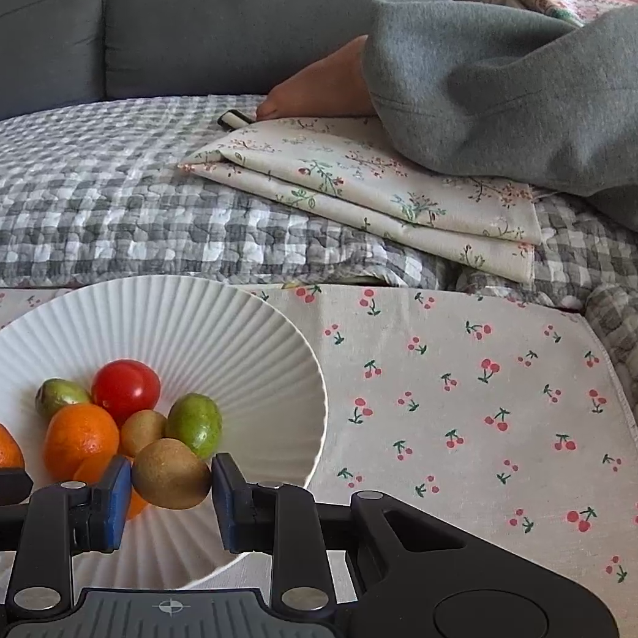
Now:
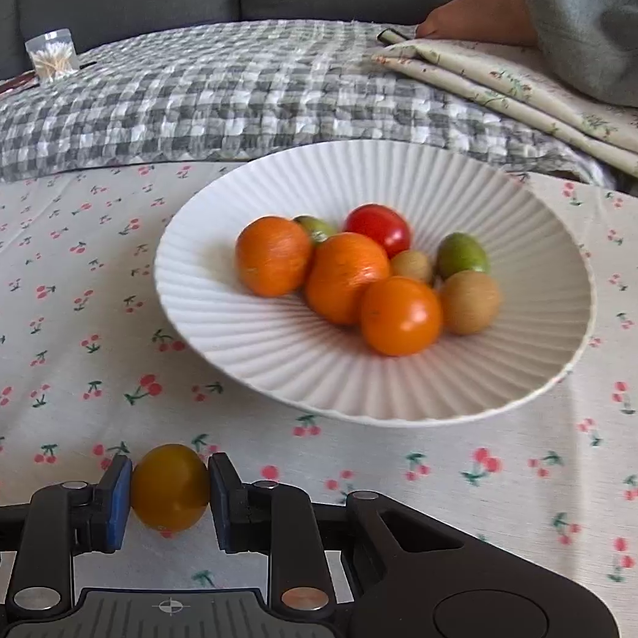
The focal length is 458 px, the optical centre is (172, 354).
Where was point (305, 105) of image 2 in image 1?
[106, 226]
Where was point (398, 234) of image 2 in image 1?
[140, 390]
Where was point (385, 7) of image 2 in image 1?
[245, 77]
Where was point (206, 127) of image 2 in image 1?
[19, 253]
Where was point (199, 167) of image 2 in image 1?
[12, 295]
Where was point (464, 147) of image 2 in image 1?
[258, 260]
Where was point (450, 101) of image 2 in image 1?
[254, 206]
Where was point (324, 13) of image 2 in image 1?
[183, 88]
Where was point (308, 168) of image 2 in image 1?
[82, 310]
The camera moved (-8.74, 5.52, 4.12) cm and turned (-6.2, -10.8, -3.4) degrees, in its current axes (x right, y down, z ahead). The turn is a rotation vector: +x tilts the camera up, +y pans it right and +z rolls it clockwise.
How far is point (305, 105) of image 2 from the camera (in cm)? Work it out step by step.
In image 1: (106, 226)
Lens distortion: too large to triangulate
Depth by eye ≈ 32.8 cm
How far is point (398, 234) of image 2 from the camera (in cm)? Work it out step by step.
In image 1: (140, 390)
Lens distortion: too large to triangulate
Depth by eye ≈ 20.6 cm
